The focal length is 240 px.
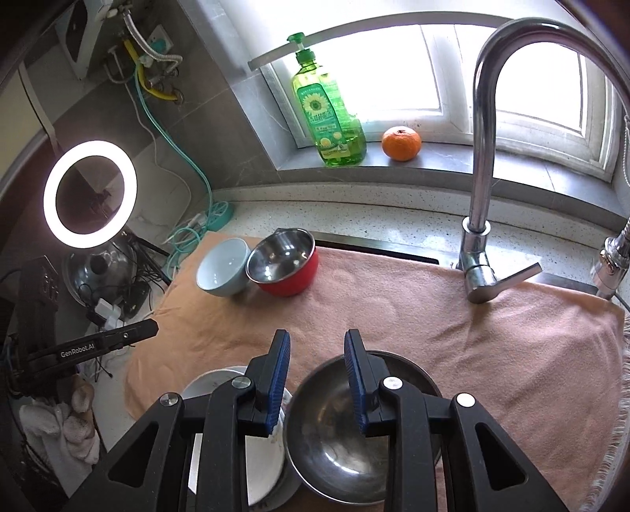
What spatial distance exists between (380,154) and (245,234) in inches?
14.41

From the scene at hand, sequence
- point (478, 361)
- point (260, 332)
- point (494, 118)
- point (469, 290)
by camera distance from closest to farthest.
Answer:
point (494, 118) < point (478, 361) < point (469, 290) < point (260, 332)

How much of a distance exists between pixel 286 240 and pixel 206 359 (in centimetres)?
24.0

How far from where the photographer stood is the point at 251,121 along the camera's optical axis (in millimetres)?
446

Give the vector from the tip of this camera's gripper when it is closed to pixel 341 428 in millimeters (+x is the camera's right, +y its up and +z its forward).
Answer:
(23, -117, 76)

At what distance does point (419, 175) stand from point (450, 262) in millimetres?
165

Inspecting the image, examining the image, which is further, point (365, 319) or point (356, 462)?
point (365, 319)

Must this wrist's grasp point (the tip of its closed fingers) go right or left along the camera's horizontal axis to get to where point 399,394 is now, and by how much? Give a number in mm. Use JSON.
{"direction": "right", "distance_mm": 26}

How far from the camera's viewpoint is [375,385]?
7.7 cm

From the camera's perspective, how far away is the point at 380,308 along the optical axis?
30.6 cm

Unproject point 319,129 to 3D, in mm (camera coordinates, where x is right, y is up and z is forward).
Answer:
(6, 264, 391)

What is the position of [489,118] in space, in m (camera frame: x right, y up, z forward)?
(0.143, 0.128, 0.132)

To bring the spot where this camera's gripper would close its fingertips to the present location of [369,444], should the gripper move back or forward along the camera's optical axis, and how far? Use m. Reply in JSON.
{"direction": "forward", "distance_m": 0.062}

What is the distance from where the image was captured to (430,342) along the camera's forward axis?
0.828 feet

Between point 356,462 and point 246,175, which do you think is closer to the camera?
point 356,462

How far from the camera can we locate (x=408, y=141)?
353 mm

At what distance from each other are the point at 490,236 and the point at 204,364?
52.8 cm

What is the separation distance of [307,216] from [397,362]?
0.41 meters

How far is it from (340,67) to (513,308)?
0.54 meters

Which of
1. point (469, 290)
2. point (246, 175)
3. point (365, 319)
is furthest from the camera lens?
point (246, 175)

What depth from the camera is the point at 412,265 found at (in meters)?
0.32

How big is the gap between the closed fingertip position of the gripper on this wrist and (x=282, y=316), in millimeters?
230

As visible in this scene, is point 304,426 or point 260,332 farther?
point 260,332

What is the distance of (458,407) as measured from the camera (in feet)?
0.20

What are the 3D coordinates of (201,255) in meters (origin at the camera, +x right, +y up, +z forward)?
(-0.274, 0.042, 0.533)

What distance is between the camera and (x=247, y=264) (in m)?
0.36

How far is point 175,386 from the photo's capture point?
0.34 metres
